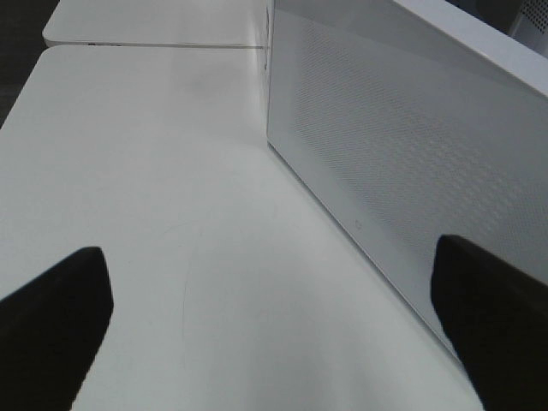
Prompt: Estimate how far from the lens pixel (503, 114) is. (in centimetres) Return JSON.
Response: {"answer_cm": 24.2}

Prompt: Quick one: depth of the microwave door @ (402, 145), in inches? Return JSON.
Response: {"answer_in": 12.8}

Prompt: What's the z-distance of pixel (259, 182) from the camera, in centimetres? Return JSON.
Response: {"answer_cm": 50.3}

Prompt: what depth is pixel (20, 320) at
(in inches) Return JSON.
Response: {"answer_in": 3.2}

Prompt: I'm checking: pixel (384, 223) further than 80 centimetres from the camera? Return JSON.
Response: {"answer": false}

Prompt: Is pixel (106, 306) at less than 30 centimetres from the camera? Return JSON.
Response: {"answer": true}

